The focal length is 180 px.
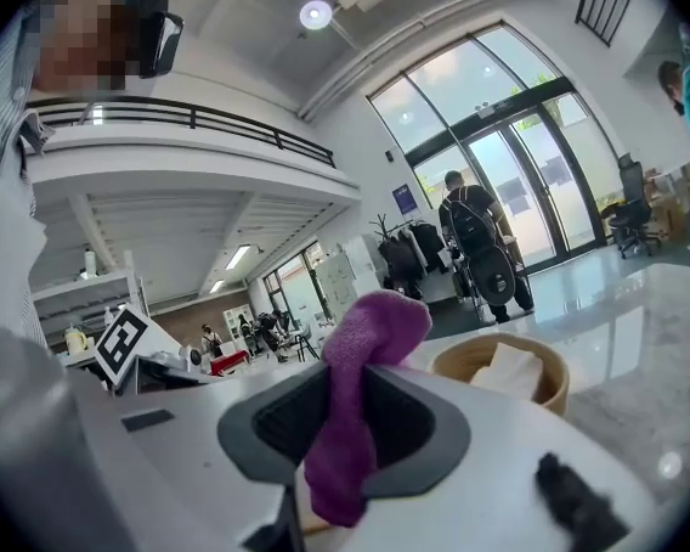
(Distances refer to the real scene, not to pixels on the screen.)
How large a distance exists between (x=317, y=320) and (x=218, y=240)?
3187mm

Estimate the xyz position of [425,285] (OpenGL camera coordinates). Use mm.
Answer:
(1350, -156, -2920)

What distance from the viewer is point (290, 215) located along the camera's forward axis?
141.50 inches

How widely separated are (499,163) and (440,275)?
217.1cm

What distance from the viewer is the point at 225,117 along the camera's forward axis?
1.837 meters

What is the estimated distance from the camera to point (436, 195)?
292.7 centimetres

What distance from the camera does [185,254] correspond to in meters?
3.007

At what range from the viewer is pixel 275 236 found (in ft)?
13.757

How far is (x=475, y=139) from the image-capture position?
2.276m

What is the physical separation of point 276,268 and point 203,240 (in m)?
2.536

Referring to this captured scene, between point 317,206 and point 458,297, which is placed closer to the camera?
point 458,297

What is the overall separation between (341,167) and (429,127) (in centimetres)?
190.5

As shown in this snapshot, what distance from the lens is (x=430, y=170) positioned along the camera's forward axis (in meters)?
2.879

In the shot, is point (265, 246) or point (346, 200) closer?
point (346, 200)

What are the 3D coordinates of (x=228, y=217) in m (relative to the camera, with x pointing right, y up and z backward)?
(-1.925, 0.970, -2.669)

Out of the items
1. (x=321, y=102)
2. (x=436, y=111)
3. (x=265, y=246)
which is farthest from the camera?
(x=265, y=246)

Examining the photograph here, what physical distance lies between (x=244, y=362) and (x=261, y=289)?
8.305 feet

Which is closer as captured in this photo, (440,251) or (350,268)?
(440,251)

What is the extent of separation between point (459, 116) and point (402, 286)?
3.225m

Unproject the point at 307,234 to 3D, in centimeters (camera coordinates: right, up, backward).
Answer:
(-89.8, 101.4, -432.4)

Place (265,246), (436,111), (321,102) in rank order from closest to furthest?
(436,111)
(321,102)
(265,246)

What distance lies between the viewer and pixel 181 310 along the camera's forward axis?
14.113 feet

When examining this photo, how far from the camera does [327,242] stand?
13.465 feet
